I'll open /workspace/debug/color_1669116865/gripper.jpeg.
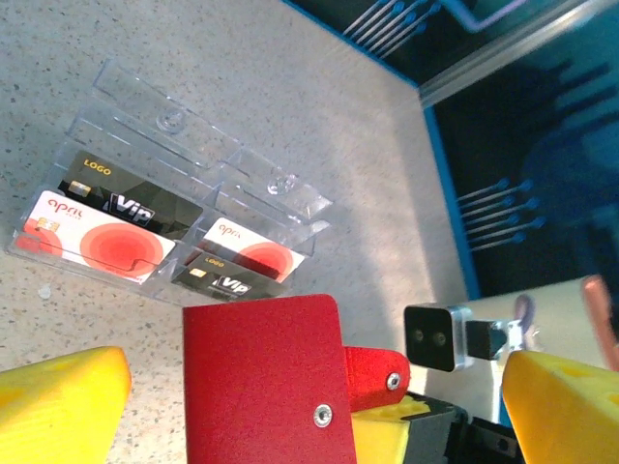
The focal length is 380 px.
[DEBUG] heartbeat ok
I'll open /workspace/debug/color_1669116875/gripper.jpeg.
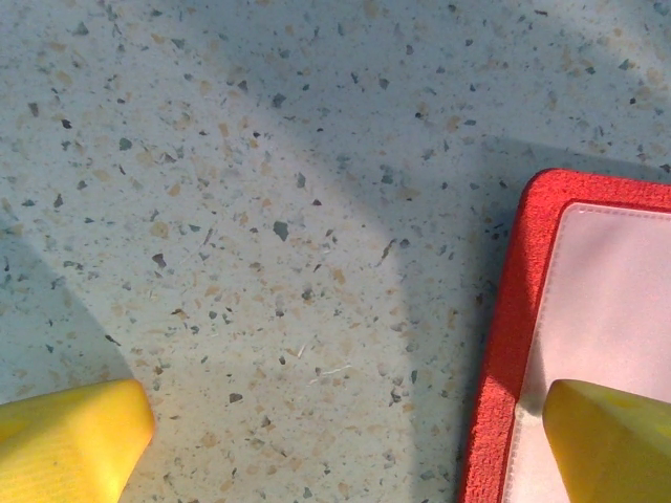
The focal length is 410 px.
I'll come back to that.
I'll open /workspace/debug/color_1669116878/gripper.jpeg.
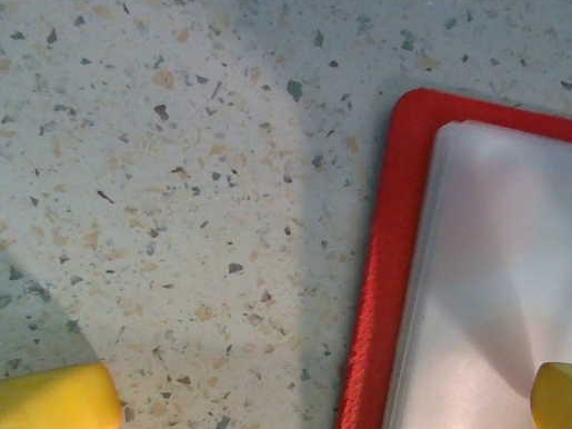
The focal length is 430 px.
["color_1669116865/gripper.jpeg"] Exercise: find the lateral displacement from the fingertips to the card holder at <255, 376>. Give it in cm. Left by 2.5 cm
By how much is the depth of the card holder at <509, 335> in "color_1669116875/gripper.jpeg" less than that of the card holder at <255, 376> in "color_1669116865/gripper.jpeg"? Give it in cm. 6.7 cm
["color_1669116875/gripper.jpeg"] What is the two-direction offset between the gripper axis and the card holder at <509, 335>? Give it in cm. Right by 3.8 cm and up by 1.4 cm
